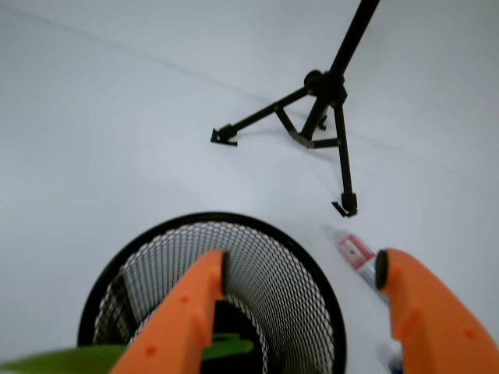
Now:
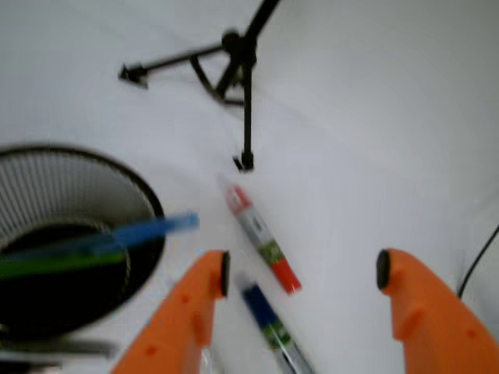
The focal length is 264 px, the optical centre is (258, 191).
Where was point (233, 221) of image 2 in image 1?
[354, 278]
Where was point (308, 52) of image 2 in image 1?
[392, 80]
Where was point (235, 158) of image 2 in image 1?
[335, 204]
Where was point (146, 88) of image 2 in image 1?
[235, 146]
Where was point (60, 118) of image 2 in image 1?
[168, 187]
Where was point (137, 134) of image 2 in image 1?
[237, 192]
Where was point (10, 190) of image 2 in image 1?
[154, 273]
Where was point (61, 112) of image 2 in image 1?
[169, 182]
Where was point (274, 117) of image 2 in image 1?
[362, 153]
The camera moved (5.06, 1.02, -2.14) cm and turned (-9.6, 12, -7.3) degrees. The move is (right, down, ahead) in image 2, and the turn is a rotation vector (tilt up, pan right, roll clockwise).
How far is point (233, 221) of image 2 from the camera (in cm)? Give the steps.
In image 1: (354, 278)
Lens distortion: small
Corrected for the turn = (354, 278) rotated by (9.6, -12, 7.3) degrees = (285, 235)
Disparity in x = 285 - 233 = 52 px
Pixels from centre = 285 - 258 = 27 px
Depth = (focal length * move right - pixels from centre * move ahead) / disparity = (264 * 5.06 - 27 * (-2.14)) / 52 = (1335.84 - (-57.78)) / 52 = 1393.62 / 52 = 26.8 cm
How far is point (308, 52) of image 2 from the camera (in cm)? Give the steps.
In image 1: (392, 80)
Lens distortion: small
Corrected for the turn = (392, 80) rotated by (9.6, -12, 7.3) degrees = (351, 51)
Disparity in x = 351 - 308 = 43 px
Pixels from centre = 351 - 258 = 93 px
Depth = (focal length * move right - pixels from centre * move ahead) / disparity = (264 * 5.06 - 93 * (-2.14)) / 43 = (1335.84 - (-199.02)) / 43 = 1534.86 / 43 = 35.7 cm
